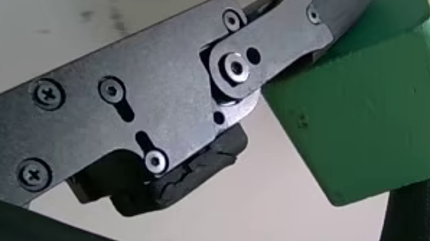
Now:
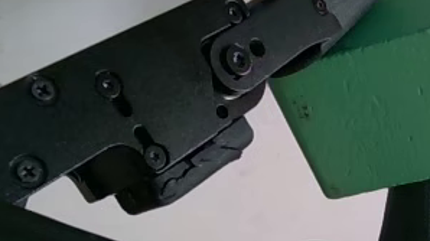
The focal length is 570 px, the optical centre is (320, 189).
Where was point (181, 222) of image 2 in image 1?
[316, 227]
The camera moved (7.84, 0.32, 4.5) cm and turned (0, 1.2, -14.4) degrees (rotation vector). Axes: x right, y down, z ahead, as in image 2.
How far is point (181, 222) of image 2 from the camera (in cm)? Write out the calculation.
In image 1: (316, 227)
Lens distortion: small
Without the rotation = (316, 227) rotated by (0, -1.2, 14.4) degrees = (295, 223)
Parallax in x = 295 - 181 = 114 px
Pixels from centre = 295 - 320 = -25 px
Depth = (focal length × move right - pixels from centre × move ahead) / parallax = (570 × 7.84 - (-25) × 4.5) / 114 = (4468.8 - (-112.5)) / 114 = 4581.3 / 114 = 40.2 cm
